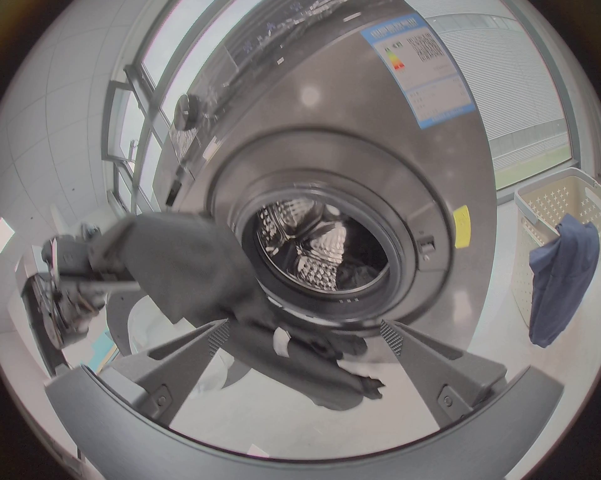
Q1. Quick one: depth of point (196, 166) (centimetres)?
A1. 22.6 cm

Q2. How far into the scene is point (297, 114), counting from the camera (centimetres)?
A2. 13.9 cm

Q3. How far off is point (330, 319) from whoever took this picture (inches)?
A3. 13.8 in

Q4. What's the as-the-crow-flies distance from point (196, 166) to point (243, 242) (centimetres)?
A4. 16.5 cm

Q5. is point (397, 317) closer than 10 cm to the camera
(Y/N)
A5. N

